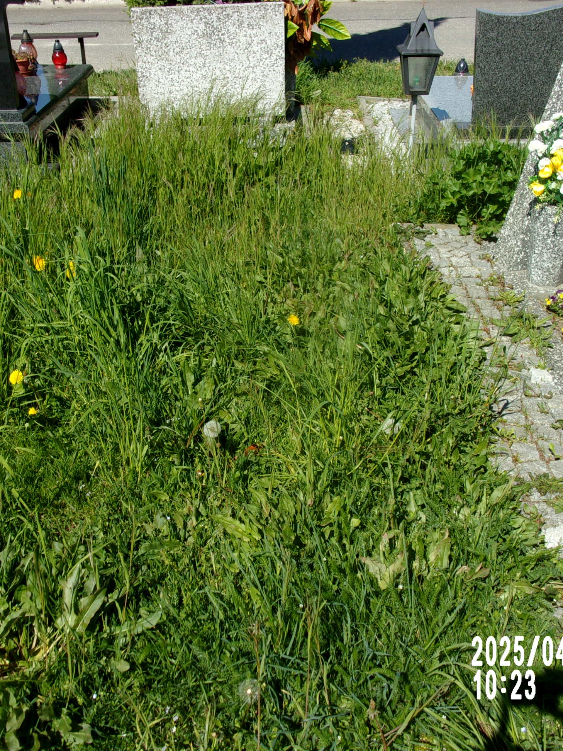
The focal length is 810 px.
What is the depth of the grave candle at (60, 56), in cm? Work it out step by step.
Edges: (58, 39), (58, 69)
Actual size ≈ 22.6 cm
Apparent size = 69 − 39 = 30 px
Distance from the camera = focal length × actual size ÷ apparent size = 810 × 22.6 ÷ 30 = 610.2 cm
